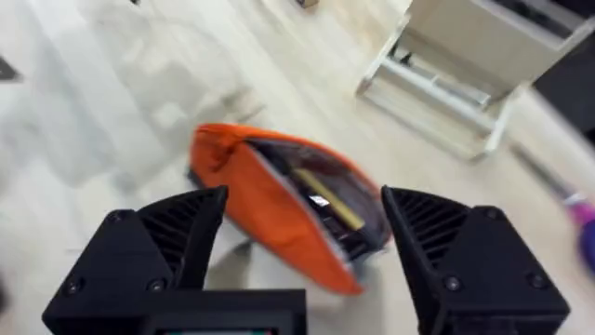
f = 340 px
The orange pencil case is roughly 118 mm across.
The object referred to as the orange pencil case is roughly 221 mm long.
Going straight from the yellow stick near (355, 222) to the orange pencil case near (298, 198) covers 79 mm.
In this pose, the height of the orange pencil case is 96 mm.
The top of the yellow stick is 46 mm above the table.
